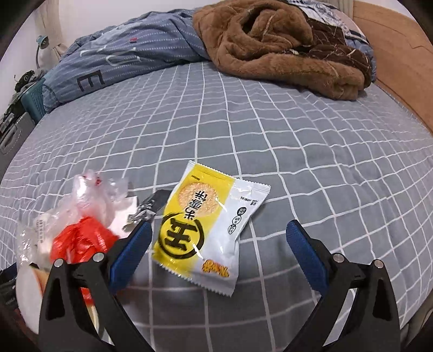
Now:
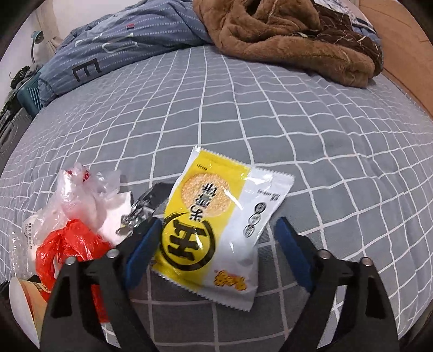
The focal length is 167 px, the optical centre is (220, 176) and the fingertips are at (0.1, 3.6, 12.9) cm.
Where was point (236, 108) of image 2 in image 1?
[228, 126]
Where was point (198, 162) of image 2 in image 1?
[193, 174]
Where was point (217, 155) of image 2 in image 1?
[208, 168]
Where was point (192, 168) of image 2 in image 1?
[187, 178]
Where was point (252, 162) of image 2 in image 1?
[240, 173]
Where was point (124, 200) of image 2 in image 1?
[131, 203]
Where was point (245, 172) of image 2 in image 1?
[230, 182]
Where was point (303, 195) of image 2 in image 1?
[282, 201]
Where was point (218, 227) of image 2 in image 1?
[207, 225]
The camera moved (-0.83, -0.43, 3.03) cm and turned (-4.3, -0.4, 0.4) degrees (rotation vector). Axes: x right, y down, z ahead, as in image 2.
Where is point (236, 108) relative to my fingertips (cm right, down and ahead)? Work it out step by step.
In image 1: (228, 126)
Lens distortion: small
Corrected for the turn = (228, 126) rotated by (4.3, 0.4, -0.4) degrees = (229, 112)
Disparity in x = 229 - 236 = -7 px, too small to triangulate
Depth ≈ 21.5 cm
Right of the camera ≈ 2.1 cm
Down from the camera ≈ -9.3 cm
From the fingertips = (right, down, depth) - fingertips = (2.1, -9.3, 21.5) - (0.1, 3.6, 12.9) = (2.0, -12.9, 8.6) cm
Between the fingers? no
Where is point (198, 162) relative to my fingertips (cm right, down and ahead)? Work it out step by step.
In image 1: (193, 174)
Lens distortion: small
Corrected for the turn = (193, 174) rotated by (4.3, 0.4, -0.4) degrees = (194, 162)
Disparity in x = 194 - 198 = -4 px, too small to triangulate
Depth ≈ 14.0 cm
Right of the camera = (x - centre x) * depth / focal length = (198 - 220) * 14.0 / 167 = -1.8 cm
Down from the camera = (y - centre y) * depth / focal length = (162 - 176) * 14.0 / 167 = -1.2 cm
From the fingertips = (right, down, depth) - fingertips = (-1.8, -1.2, 14.0) - (0.1, 3.6, 12.9) = (-1.9, -4.8, 1.1) cm
Between the fingers? no
